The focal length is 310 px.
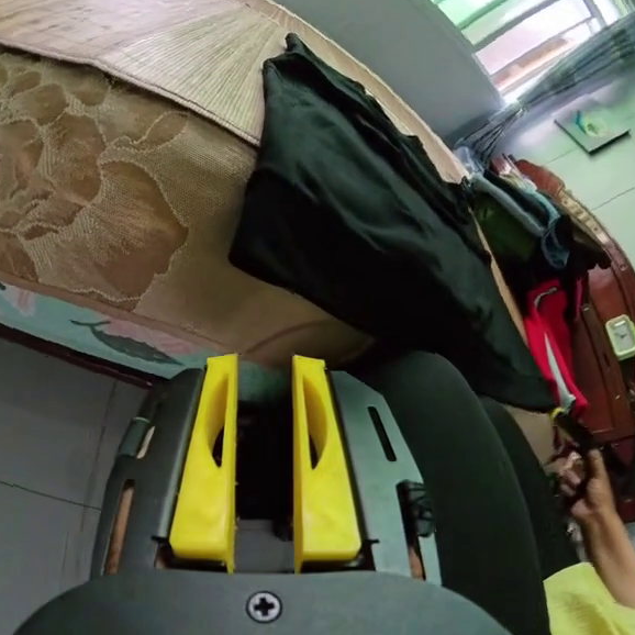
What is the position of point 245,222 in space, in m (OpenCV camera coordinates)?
(-0.048, -0.067, 0.209)

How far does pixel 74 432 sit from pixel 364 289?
0.620 meters

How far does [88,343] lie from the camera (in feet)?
0.900

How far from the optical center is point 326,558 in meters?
0.056

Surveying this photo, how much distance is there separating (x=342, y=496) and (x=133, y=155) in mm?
233

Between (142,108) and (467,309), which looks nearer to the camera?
(142,108)

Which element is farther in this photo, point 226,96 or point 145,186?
point 226,96

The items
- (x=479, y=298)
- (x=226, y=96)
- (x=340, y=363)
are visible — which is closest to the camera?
(x=226, y=96)

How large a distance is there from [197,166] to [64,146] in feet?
0.321

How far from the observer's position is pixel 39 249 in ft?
0.570

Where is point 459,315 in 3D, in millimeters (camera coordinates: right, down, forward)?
(175, -6, 369)

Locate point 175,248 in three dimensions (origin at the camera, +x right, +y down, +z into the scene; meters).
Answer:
(-0.104, -0.054, 0.216)

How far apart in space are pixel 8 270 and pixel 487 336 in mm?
571

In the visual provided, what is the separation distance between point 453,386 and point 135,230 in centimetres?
29.5

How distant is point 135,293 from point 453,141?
9.618 feet

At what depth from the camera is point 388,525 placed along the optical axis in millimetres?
62

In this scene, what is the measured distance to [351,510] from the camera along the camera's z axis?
6.6 cm

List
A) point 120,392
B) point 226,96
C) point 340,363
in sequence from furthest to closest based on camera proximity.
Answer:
point 120,392 → point 340,363 → point 226,96

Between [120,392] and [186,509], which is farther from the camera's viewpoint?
[120,392]

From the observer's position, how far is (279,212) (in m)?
0.227

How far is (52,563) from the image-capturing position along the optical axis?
1.048 ft

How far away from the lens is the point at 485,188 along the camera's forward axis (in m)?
1.010

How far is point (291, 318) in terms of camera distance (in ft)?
0.949
